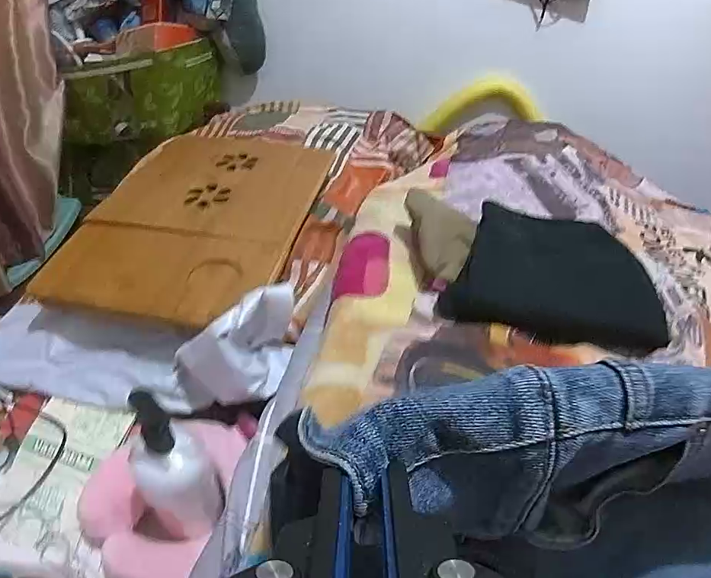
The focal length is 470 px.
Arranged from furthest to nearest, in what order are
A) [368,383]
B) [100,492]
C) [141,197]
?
[141,197] → [100,492] → [368,383]

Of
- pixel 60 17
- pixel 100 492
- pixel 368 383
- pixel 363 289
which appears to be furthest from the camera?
pixel 60 17

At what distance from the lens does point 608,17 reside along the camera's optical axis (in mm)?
1277

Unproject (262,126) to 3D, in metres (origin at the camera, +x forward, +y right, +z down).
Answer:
(1.042, -0.216, -0.385)

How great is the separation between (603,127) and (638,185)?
892 millimetres

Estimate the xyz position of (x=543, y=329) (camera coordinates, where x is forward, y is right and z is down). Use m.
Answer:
(0.450, 0.192, 0.037)

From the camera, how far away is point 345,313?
466mm

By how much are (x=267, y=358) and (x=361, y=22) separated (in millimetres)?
1452

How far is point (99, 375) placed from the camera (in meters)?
0.516

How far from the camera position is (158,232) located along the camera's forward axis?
624 mm

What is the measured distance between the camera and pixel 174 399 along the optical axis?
1.622 feet

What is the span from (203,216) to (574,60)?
4.736 ft

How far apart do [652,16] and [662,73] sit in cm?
22.7

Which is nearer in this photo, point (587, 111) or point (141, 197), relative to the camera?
point (141, 197)

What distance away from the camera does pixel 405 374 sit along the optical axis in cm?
34.9

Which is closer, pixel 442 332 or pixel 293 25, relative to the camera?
pixel 442 332

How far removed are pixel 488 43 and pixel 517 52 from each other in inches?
4.08

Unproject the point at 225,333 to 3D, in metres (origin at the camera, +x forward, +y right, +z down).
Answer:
(0.443, -0.127, 0.041)

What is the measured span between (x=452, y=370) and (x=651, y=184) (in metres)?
0.784

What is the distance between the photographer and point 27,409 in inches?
18.76

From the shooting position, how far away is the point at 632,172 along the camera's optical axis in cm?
85.1

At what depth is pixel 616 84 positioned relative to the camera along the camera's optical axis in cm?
141.4

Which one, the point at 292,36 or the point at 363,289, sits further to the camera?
the point at 292,36
